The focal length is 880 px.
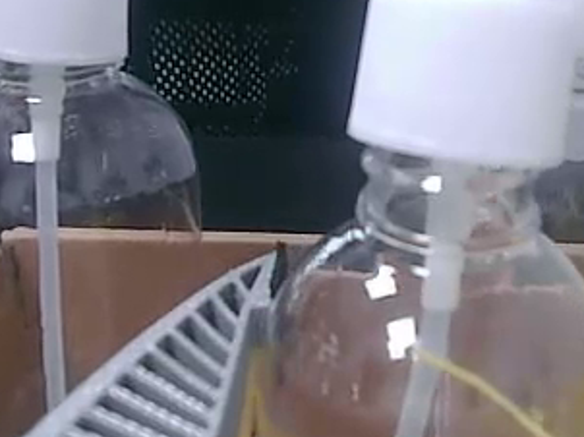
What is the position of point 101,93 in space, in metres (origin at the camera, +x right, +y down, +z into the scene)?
(-0.029, -0.019, 0.136)

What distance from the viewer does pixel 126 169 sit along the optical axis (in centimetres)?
13.9

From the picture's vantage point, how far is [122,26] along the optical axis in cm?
13.3

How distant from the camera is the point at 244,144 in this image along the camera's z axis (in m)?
0.378

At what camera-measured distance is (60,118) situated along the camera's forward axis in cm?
13.3

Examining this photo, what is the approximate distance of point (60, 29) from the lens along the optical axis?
126 millimetres

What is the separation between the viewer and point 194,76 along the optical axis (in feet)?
1.314

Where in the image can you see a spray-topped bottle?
(439, 339)

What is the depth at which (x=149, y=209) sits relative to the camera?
0.142m

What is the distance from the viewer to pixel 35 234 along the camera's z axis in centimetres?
13.6
